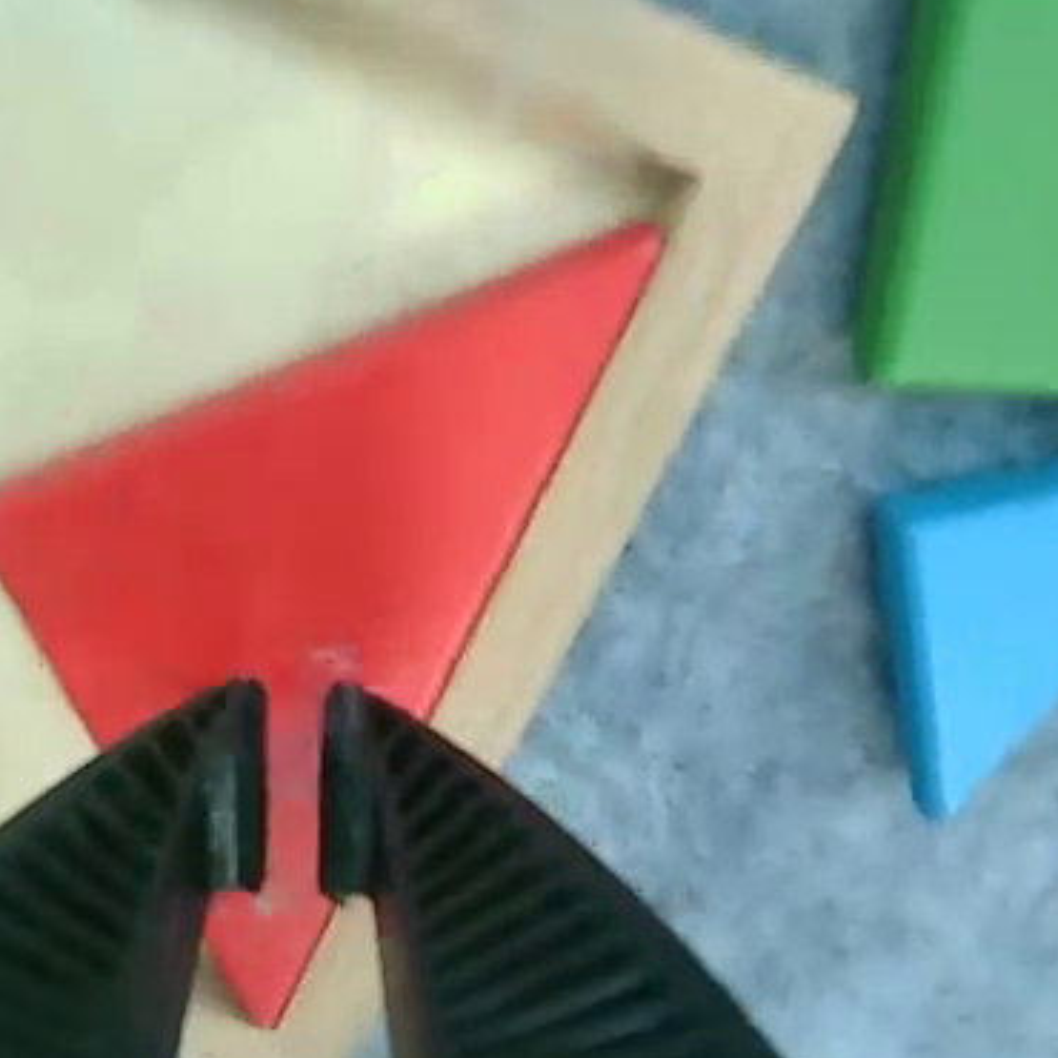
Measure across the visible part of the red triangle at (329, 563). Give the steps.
True size ≈ 4.0 cm
Edges: (92, 446), (471, 634)
Apparent size = √((471 - 92)² + (634 - 446)²) = 423 px
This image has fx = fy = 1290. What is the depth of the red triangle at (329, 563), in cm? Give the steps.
Distance = focal length × true size / apparent size = 1290 × 4.0 / 423 = 12.2 cm
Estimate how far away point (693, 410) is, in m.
0.115
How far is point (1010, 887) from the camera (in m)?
0.143
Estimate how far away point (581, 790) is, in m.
0.141
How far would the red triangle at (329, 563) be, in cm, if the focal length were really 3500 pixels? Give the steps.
Distance = focal length × true size / apparent size = 3500 × 4.0 / 423 = 33.1 cm
